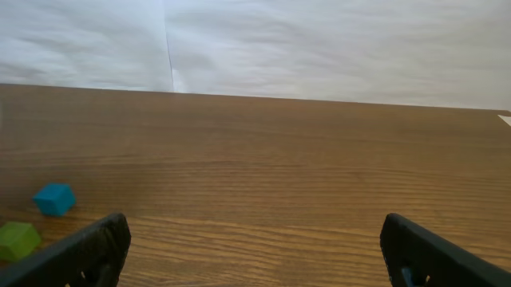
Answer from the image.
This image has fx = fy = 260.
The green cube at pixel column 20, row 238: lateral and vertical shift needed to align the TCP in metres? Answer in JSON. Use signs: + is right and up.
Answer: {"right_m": -0.232, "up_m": -0.127}
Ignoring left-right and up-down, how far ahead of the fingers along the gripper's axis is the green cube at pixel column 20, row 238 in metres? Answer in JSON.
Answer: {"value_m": 0.104}
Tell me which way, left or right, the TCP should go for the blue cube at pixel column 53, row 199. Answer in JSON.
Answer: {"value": "left"}
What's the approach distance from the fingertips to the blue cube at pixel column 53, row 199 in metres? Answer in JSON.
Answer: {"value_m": 0.159}
